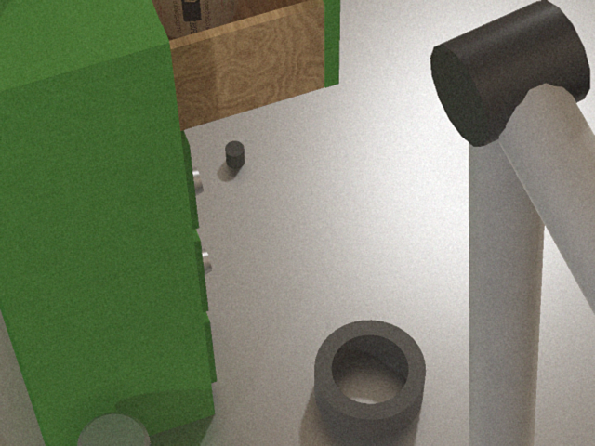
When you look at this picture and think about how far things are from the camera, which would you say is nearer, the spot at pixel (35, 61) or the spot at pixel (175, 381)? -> The spot at pixel (35, 61).
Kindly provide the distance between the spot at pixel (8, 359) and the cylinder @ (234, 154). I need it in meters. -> 0.33 m.
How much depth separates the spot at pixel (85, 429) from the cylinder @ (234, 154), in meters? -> 0.28 m.
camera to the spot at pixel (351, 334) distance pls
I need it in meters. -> 1.67 m.
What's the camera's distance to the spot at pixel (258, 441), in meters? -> 1.66 m.
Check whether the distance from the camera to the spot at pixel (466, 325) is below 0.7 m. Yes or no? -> No.
